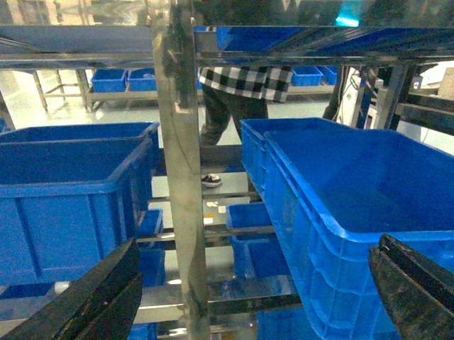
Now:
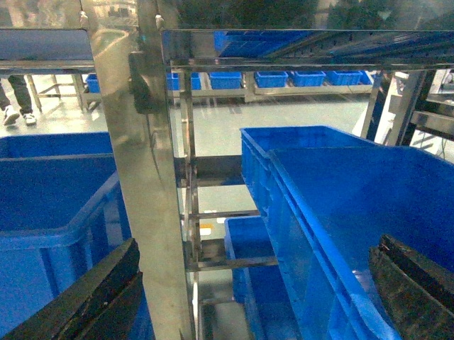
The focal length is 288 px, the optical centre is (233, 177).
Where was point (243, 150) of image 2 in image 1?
[243, 139]
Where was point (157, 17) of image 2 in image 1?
[191, 18]
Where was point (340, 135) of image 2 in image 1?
[329, 124]
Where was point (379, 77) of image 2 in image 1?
[367, 73]
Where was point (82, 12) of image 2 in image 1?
[148, 15]
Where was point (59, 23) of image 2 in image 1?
[133, 22]
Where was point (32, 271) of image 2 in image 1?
[82, 213]
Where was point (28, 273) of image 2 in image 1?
[78, 215]
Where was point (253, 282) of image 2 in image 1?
[253, 257]
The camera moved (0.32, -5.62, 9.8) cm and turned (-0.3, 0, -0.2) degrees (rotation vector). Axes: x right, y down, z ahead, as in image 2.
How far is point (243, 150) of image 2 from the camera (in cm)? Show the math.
Match in image 1: (243, 139)
Lens distortion: small
Corrected for the turn = (243, 139) rotated by (0.3, 0, 0.2) degrees = (243, 137)
Disparity in y = 137 - 150 = -13 px
Pixels from centre = 137 - 177 = -40 px
Depth = (focal length * move down - pixels from centre * move ahead) / disparity = (288 * (-5.62) - (-40) * 9.8) / (-13) = (-1618.56 - (-392)) / (-13) = -1226.56 / (-13) = 94.4 cm
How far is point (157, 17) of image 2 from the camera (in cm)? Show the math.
Match in image 1: (191, 18)
Lens distortion: small
Corrected for the turn = (191, 18) rotated by (0.3, 0, 0.2) degrees = (191, 16)
Disparity in x = 191 - 157 = 34 px
Pixels from centre = 191 - 233 = -42 px
Depth = (focal length * move right - pixels from centre * move ahead) / disparity = (288 * 0.32 - (-42) * 9.8) / 34 = (92.16 - (-411.6)) / 34 = 503.76 / 34 = 14.8 cm
